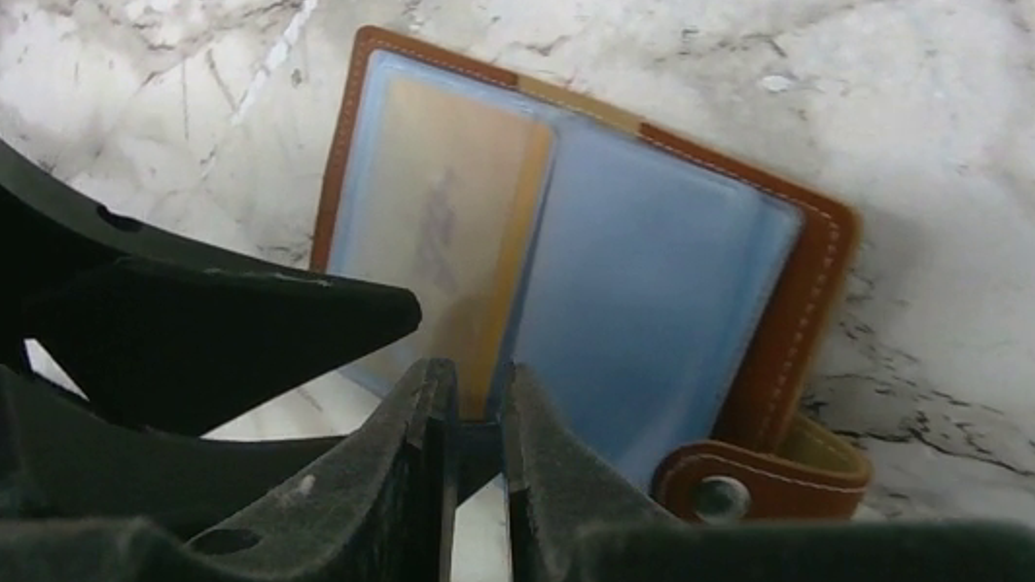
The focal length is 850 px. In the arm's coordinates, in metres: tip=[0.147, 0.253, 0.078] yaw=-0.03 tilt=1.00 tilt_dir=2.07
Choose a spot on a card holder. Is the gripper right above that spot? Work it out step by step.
Card holder: pixel (619, 259)
Going straight down, the gripper lands at: (608, 351)
Gap right in the picture ≈ 0.002 m
Gap up in the picture ≈ 0.020 m
Picture right, in the arm's axes = (cos(yaw), sin(yaw)) = (cos(-0.03), sin(-0.03)) = (1.000, -0.030)
Picture up, in the arm's axes = (-sin(yaw), cos(yaw)) = (0.030, 1.000)
Move = gap right × picture right + gap up × picture up = 0.002 × (1.000, -0.030) + 0.020 × (0.030, 1.000) = (0.003, 0.020) m
Target = tip + move = (0.147, 0.253) + (0.003, 0.020) = (0.150, 0.273) m
Length of the move = √(0.003² + 0.020²) = 0.02022 m
Lined up (within 0.02 m)? 0.02022 ≥ 0.02, so no
